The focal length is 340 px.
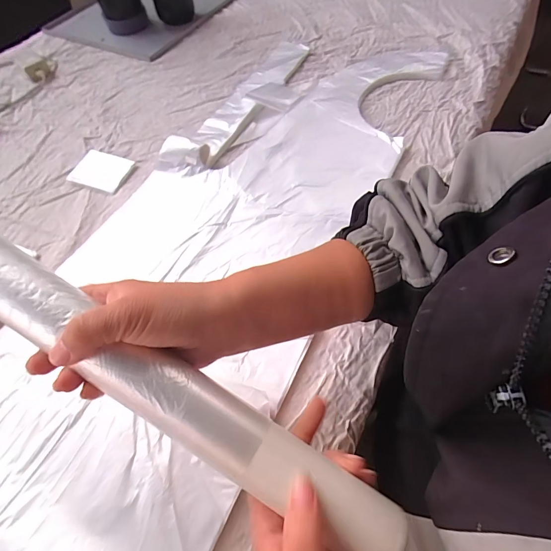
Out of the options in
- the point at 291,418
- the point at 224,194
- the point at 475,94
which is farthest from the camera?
the point at 475,94

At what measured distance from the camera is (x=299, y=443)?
21.0 centimetres

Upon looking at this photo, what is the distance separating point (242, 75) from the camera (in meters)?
0.627

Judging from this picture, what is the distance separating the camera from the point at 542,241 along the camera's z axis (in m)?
0.154

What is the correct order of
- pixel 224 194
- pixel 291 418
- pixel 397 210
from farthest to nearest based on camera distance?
pixel 224 194 → pixel 291 418 → pixel 397 210

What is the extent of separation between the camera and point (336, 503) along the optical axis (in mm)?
187

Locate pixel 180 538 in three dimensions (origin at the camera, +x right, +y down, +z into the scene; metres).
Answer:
(-0.073, 0.203, 0.266)

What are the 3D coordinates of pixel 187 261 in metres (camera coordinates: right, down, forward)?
(-0.104, -0.016, 0.407)

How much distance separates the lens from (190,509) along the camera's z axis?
276 millimetres

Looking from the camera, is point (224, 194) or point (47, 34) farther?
point (47, 34)

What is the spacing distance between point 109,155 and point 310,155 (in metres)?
0.306

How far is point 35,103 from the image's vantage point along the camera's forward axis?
0.626 meters

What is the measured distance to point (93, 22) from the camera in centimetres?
75.6

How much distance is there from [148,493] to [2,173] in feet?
1.730

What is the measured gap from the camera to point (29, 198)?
49.8 cm

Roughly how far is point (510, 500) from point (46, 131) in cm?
74.3

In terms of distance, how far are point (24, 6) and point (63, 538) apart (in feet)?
5.109

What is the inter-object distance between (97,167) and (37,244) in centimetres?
14.4

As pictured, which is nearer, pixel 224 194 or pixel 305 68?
pixel 224 194

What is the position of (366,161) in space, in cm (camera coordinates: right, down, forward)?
(12.6, -15.8, 47.9)

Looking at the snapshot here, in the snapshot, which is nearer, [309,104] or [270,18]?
[309,104]

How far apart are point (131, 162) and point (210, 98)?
0.189 m

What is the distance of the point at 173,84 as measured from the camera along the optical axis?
2.089 feet
